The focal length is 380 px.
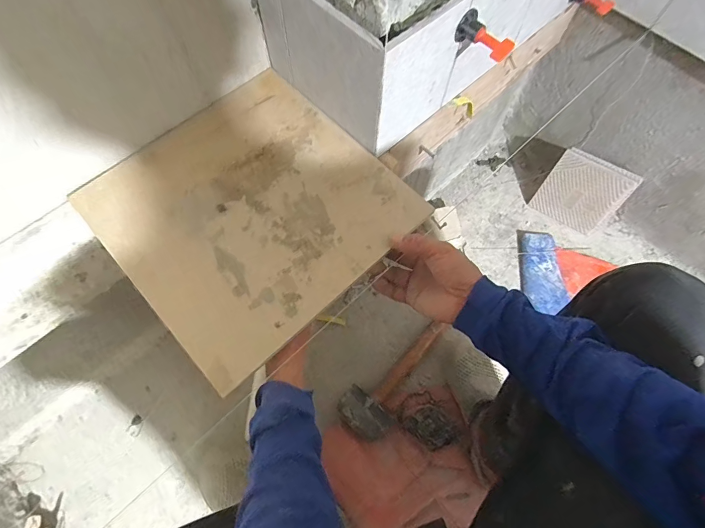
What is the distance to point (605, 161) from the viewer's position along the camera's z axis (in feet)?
2.516

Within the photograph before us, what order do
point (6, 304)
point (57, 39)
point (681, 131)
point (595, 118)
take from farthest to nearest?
point (595, 118), point (681, 131), point (6, 304), point (57, 39)

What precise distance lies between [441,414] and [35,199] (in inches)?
26.10

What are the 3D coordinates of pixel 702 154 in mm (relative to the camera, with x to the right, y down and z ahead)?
(597, -186, 644)

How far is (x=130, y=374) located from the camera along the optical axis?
0.740m

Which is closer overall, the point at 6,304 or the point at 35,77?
the point at 35,77

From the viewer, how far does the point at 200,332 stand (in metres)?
0.379

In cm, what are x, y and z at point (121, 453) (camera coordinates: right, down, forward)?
(-42.6, 35.2, 70.3)

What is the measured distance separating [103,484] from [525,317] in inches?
30.50

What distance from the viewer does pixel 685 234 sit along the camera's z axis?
0.749 metres

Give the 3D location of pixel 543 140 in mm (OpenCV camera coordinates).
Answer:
(434, -279, 862)

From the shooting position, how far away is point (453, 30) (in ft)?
1.295

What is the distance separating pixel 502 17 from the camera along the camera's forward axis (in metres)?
0.451

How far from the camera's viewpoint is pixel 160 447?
0.705 meters

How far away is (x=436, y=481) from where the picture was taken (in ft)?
2.156

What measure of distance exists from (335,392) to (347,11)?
0.637 meters

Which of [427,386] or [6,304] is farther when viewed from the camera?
[427,386]

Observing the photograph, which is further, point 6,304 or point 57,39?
point 6,304

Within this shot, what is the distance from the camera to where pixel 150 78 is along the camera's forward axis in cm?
41.3

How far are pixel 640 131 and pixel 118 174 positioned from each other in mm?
853

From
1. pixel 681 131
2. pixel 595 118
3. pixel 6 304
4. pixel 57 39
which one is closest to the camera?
pixel 57 39

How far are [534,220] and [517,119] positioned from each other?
0.779 feet

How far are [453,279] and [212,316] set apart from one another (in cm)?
24.6
